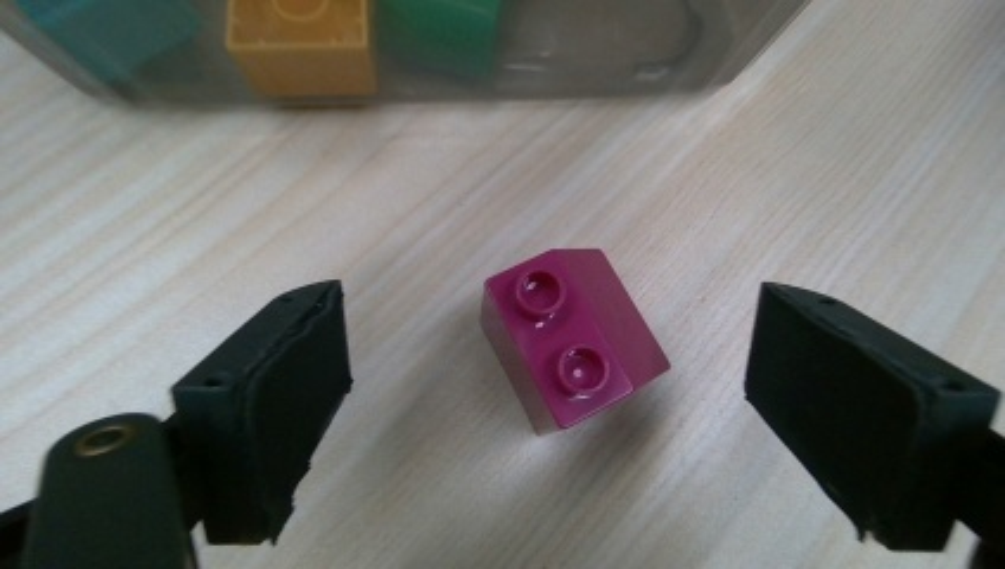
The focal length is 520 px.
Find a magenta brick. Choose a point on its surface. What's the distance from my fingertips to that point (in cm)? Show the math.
Where the fingertips would meet: at (545, 318), depth ≈ 11.4 cm
Magenta brick: at (574, 340), depth ≈ 9.8 cm
Ahead = object depth - fingertip depth = 9.8 - 11.4 = -1.6 cm
Right of the fingertips ≈ 0.4 cm
Down from the fingertips ≈ 0.3 cm
Total distance = sqrt(ahead^2 + right^2 + down^2) = sqrt((-1.6)^2 + 0.4^2 + 0.3^2) = 1.7 cm
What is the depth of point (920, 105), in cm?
16.0
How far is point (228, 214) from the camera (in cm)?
13.2
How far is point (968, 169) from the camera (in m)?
0.153
